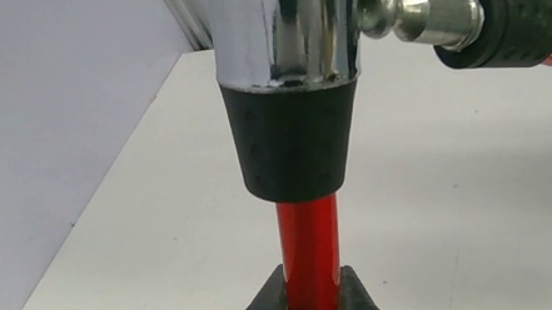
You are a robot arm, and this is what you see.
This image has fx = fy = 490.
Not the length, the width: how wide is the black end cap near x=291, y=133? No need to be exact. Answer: About 2 cm.
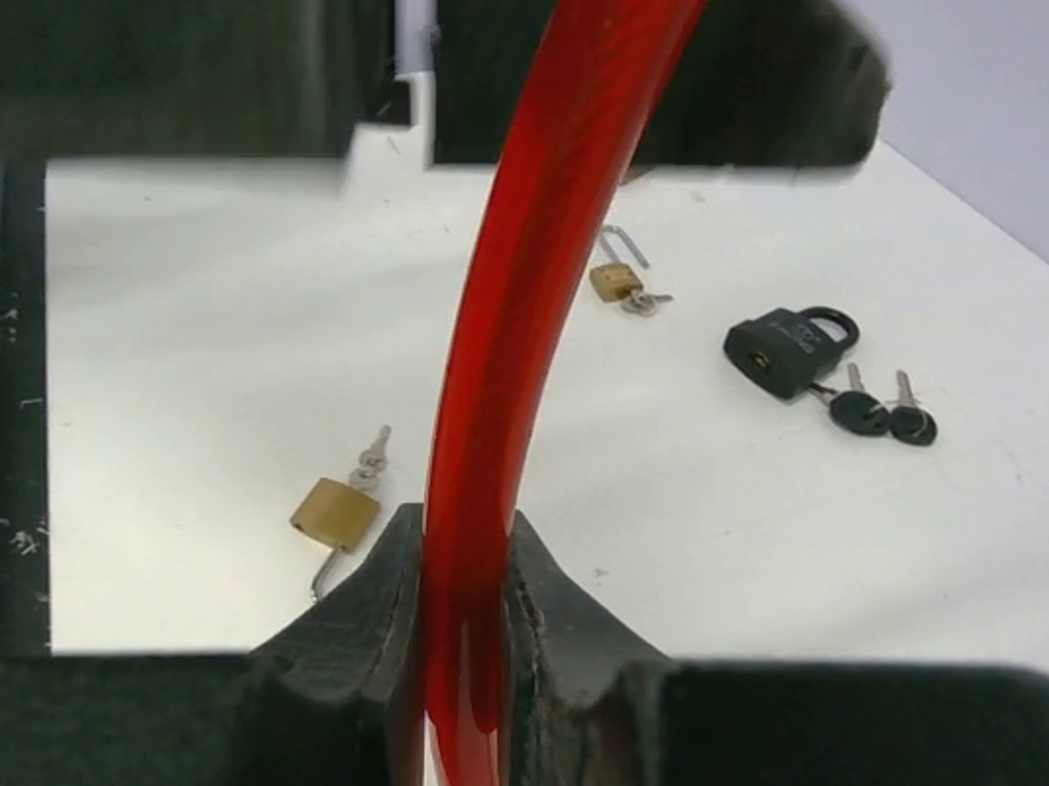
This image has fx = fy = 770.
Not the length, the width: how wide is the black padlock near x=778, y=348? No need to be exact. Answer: About 5 cm.
